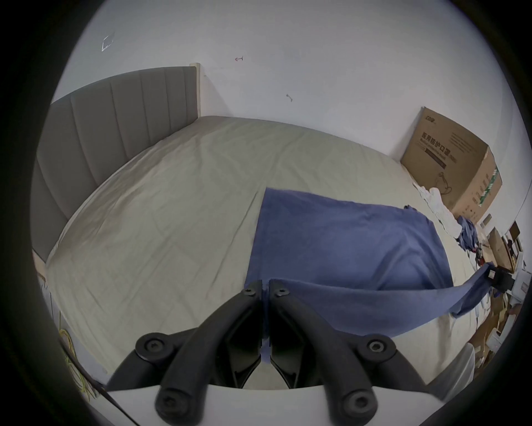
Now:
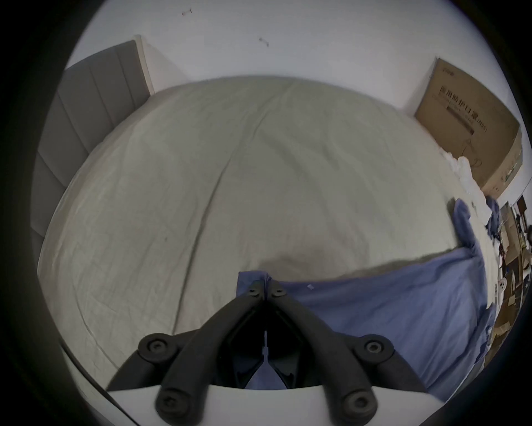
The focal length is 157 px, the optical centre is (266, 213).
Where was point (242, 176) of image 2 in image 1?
[276, 178]
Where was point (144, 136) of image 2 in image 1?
[212, 147]
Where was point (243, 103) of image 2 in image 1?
[274, 143]
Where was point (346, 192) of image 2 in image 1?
[323, 191]
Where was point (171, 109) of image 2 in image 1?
[226, 135]
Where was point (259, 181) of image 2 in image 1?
[284, 181]
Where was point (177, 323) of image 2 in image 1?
[244, 222]
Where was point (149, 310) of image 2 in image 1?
[229, 217]
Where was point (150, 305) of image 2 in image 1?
[230, 215]
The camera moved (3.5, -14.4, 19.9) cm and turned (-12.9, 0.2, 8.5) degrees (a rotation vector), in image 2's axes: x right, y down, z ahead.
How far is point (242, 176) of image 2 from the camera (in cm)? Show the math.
Match in image 1: (276, 178)
Lens distortion: small
With the camera's turn undone = (276, 178) rotated by (12.9, -0.2, -8.5) degrees = (268, 137)
Disparity in y = 137 - 176 = -39 px
Pixels from centre = 137 - 213 = -76 px
Depth = (focal length * move down - pixels from centre * move ahead) / disparity = (157 * (-14.4) - (-76) * 19.9) / (-39) = (-2260.8 - (-1512.4)) / (-39) = -748.4 / (-39) = 19.2 cm
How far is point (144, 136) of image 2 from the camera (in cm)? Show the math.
Match in image 1: (212, 147)
Lens distortion: too large to triangulate
Depth by eye: about 25.1 cm
